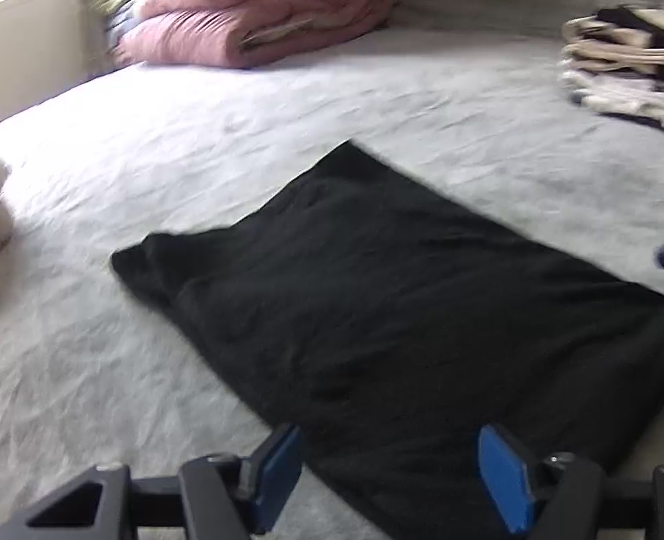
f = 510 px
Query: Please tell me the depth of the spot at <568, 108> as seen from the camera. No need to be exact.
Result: 559 mm
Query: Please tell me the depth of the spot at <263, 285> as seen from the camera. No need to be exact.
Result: 285 mm
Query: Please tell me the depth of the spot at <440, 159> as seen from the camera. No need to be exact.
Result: 452 mm
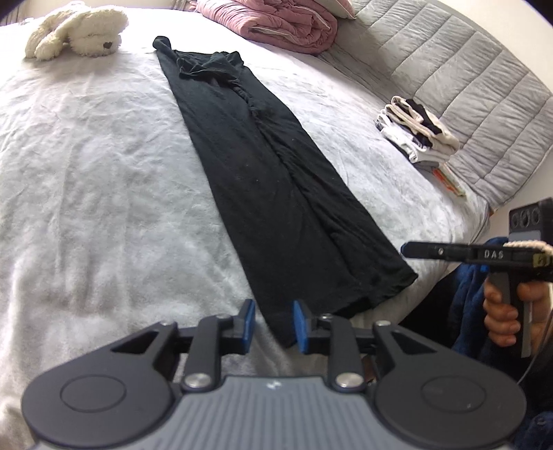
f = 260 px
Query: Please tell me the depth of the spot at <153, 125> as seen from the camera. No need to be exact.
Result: 245 mm
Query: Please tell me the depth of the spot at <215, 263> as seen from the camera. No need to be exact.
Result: 180 mm
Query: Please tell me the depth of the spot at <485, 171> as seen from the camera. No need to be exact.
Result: 665 mm
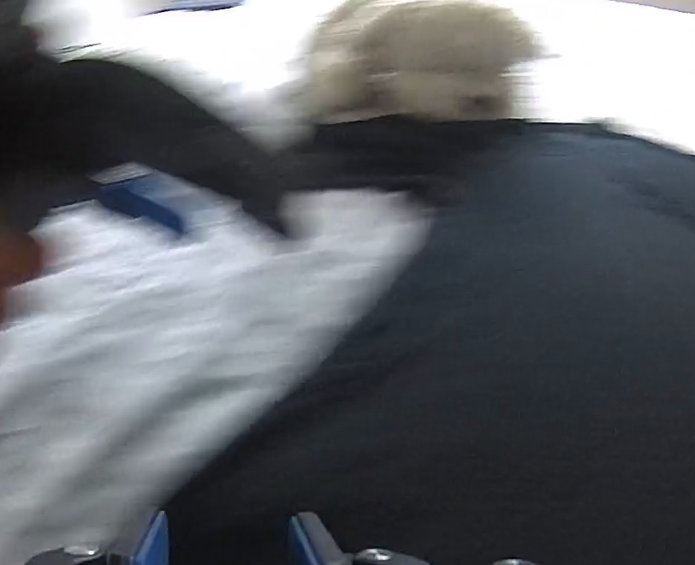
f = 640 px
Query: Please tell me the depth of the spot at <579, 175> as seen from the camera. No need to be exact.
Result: 401 mm
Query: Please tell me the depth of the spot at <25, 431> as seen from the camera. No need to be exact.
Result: 231 mm
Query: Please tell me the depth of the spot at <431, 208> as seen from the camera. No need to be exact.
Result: 367 mm
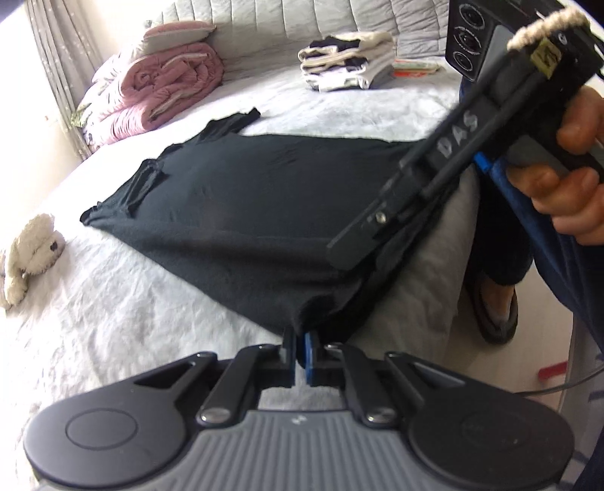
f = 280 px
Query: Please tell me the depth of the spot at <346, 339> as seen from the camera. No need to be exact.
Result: 172 mm
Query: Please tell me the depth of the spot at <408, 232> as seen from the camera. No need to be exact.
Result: 213 mm
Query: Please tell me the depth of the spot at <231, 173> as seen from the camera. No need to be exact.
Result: 372 mm
